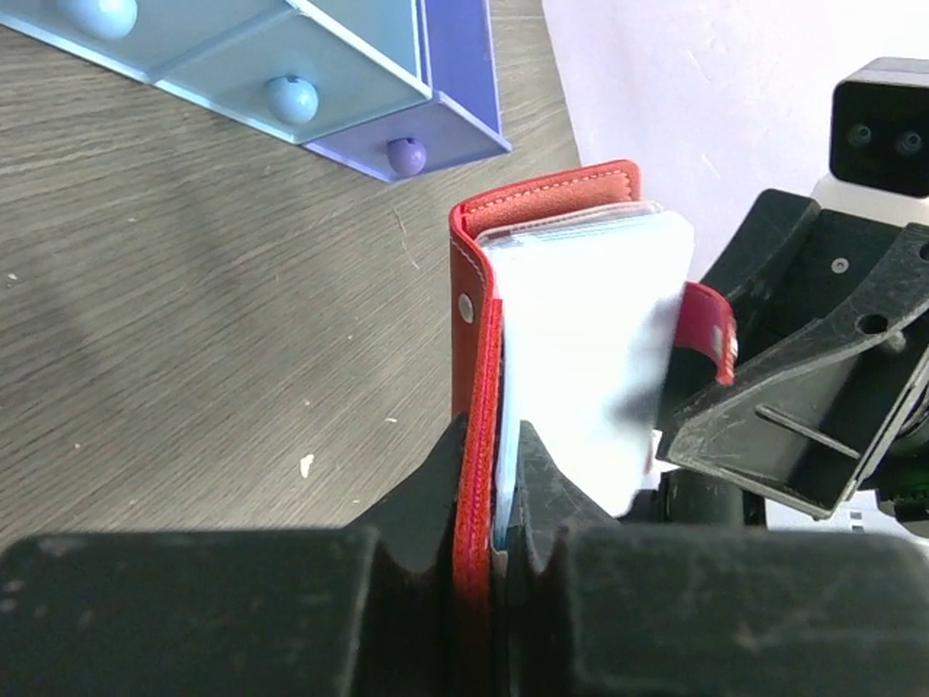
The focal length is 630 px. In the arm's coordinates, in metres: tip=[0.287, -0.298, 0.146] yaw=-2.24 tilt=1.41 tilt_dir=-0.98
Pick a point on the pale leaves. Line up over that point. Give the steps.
Pale leaves: pixel (595, 334)
Where the gripper would land: (141, 469)
Error right in the picture ≈ 0.012 m
Error up in the picture ≈ 0.024 m
Picture right, in the arm's axes = (cos(yaw), sin(yaw)) = (cos(-2.24), sin(-2.24)) = (-0.620, -0.784)
Picture up, in the arm's axes = (-sin(yaw), cos(yaw)) = (0.784, -0.620)
Move = error right × picture right + error up × picture up = 0.012 × (-0.620, -0.784) + 0.024 × (0.784, -0.620) = (0.011, -0.024) m
Goal = tip + move = (0.287, -0.298) + (0.011, -0.024) = (0.298, -0.322) m
Distance to move = √(0.011² + (-0.024)²) = 0.026 m
Lined up before the move (within 0.02 m)? 0.026 ≥ 0.02, so no
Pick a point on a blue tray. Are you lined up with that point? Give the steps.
Blue tray: pixel (218, 74)
Where the gripper would land: (141, 469)
Error right in the picture ≈ -0.019 m, ignoring height (the point only appears right of the landing spot because of the viewpoint)
Error up in the picture ≈ 0.138 m
Picture right, in the arm's axes = (cos(yaw), sin(yaw)) = (cos(-2.24), sin(-2.24)) = (-0.620, -0.784)
Picture up, in the arm's axes = (-sin(yaw), cos(yaw)) = (0.784, -0.620)
Move = error right × picture right + error up × picture up = -0.019 × (-0.620, -0.784) + 0.138 × (0.784, -0.620) = (0.120, -0.071) m
Goal = tip + move = (0.287, -0.298) + (0.120, -0.071) = (0.407, -0.369) m
Distance to move = √(0.120² + (-0.071)²) = 0.139 m
Lined up (within 0.02 m)? 0.139 ≥ 0.02, so no
